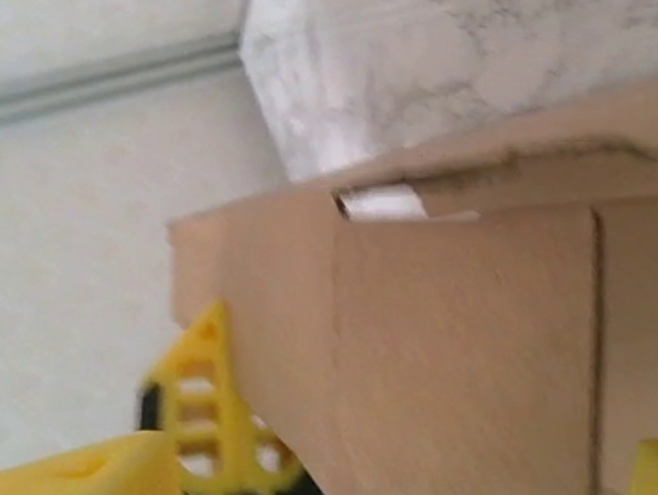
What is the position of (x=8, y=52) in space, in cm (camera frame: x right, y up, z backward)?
(-30.2, 18.5, -70.1)

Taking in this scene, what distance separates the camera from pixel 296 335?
0.502ft

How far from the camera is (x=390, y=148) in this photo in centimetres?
50.6

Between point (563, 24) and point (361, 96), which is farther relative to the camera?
point (361, 96)

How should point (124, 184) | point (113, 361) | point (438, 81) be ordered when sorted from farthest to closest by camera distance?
point (124, 184) > point (113, 361) > point (438, 81)

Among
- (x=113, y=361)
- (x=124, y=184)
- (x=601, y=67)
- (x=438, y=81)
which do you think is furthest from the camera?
(x=124, y=184)

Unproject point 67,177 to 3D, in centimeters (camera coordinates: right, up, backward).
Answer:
(-27.1, 7.4, -77.9)

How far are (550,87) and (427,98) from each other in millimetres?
121

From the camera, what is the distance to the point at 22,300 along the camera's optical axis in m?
0.738

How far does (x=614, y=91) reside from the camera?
281mm

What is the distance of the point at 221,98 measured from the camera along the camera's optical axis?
841 mm

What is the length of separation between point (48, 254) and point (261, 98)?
10.46 inches

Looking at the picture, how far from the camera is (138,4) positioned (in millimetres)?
707

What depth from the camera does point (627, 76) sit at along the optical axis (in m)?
0.272

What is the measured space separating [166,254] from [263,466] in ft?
2.002

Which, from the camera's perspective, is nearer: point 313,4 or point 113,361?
point 313,4

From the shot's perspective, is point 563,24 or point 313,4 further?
point 313,4

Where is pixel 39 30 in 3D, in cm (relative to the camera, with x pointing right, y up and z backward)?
(-26.8, 20.3, -68.5)

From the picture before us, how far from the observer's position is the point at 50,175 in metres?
0.775

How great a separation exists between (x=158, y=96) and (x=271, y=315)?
2.297 feet

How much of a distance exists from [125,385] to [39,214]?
195mm

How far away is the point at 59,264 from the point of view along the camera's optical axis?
75.4cm

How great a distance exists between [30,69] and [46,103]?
4.3 centimetres
